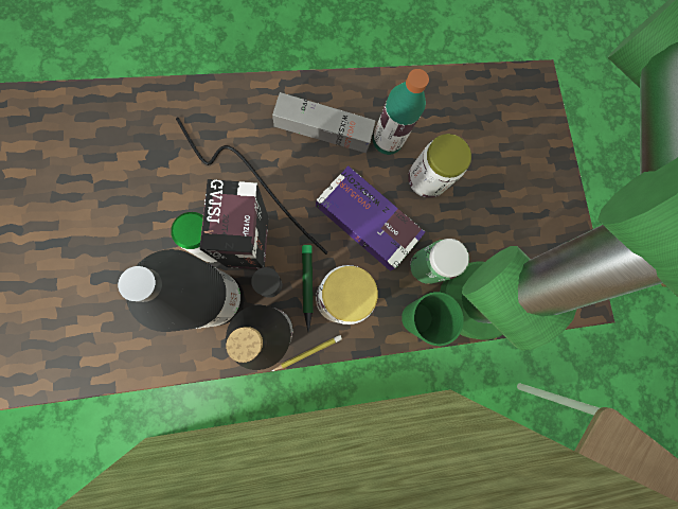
**Question:** Range to the cylinder at (266, 282)?
(A) 12in
(B) 22in
**Answer:** (B)

**Question:** Which is closer: the jar at (440, 165), the bottle at (179, 293)?
(A) the bottle
(B) the jar
**Answer:** (A)

**Question:** Quick check: how far is the jar at (440, 165) from the bottle at (179, 293)?
(A) 34in
(B) 17in
**Answer:** (B)

**Question:** What distance separates point (489, 105) from the cylinder at (266, 282)?
(A) 22in
(B) 12in
**Answer:** (A)

**Question:** So how far away from us is point (247, 172) in this picture?
(A) 40in
(B) 17in
(C) 26in
**Answer:** (C)

**Question:** Would you say point (666, 152) or point (485, 326) is farther from the camera?
(A) point (485, 326)
(B) point (666, 152)
**Answer:** (A)

**Question:** How far away from the viewer does point (309, 250) sit?
(A) 45in
(B) 25in
**Answer:** (B)

**Question:** At what distance from the camera does point (308, 210) appear?
(A) 26in
(B) 12in
(C) 56in
**Answer:** (A)

